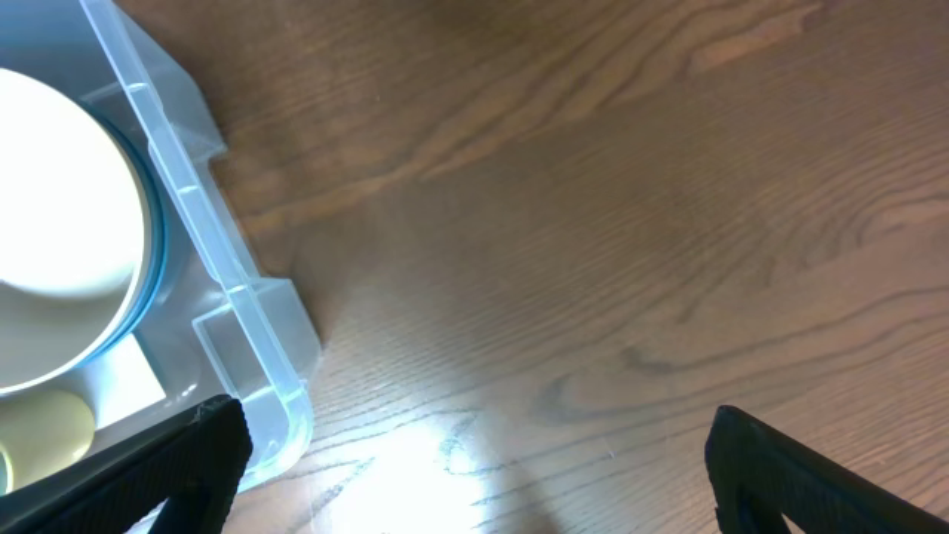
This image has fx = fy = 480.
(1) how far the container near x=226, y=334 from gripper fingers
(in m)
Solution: Around 0.305m, I'd say.
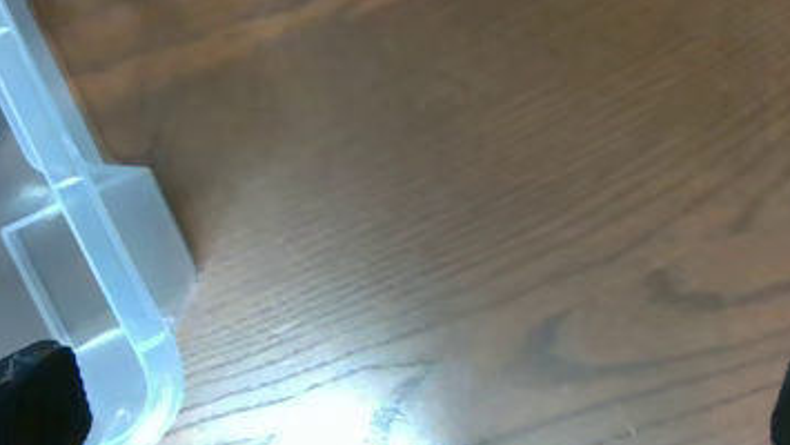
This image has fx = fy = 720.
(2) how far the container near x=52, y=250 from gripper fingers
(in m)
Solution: Around 0.305m, I'd say.
